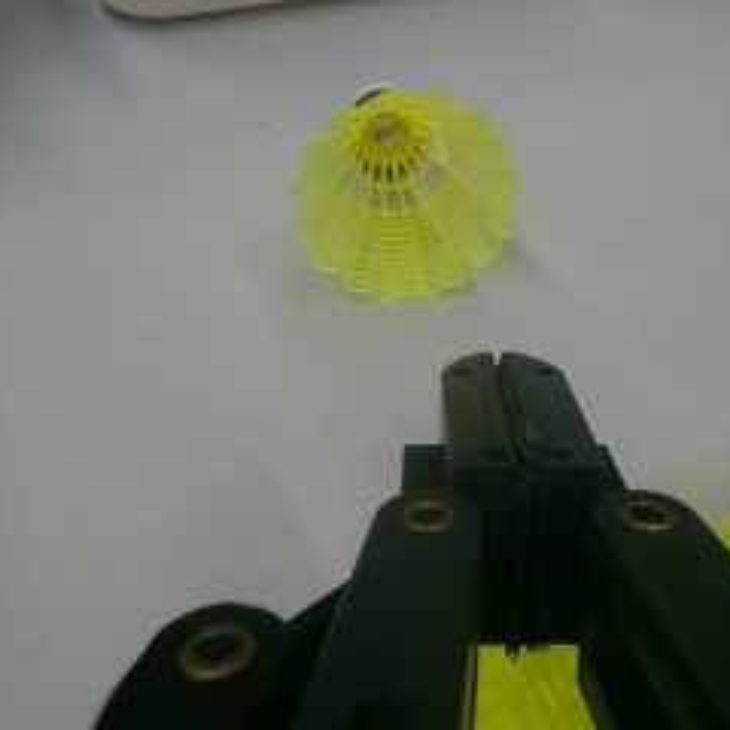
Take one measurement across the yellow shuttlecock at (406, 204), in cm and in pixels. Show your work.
Real span ≈ 6.0 cm
Edges: (406, 95), (406, 296)
Span in the image = 296 − 95 = 201 px
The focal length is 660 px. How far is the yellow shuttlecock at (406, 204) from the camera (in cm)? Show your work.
Depth = focal length × real span ÷ span in the image = 660 × 6.0 ÷ 201 = 19.7 cm
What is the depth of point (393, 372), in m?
0.193
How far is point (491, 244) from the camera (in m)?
0.206
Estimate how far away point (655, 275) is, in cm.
22.2
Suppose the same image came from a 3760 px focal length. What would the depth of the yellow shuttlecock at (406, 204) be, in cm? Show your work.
Depth = focal length × real span ÷ span in the image = 3760 × 6.0 ÷ 201 = 112.2 cm
